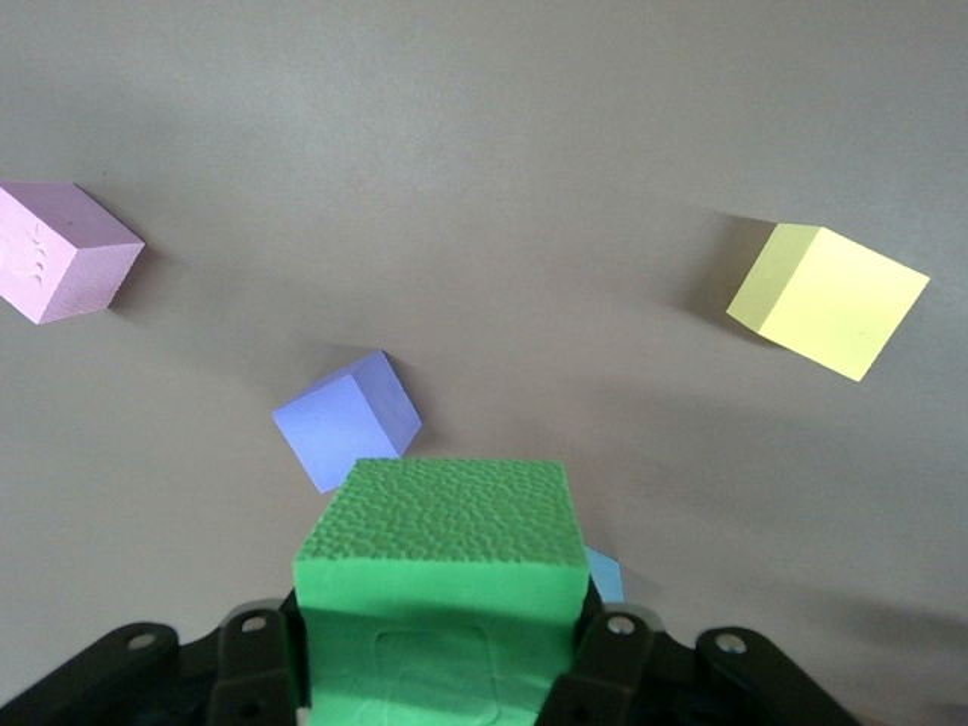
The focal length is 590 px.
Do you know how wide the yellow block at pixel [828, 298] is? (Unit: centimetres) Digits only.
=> 7.9
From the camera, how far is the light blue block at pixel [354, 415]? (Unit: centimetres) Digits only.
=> 34.9
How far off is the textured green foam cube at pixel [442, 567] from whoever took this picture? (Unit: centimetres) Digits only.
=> 11.5
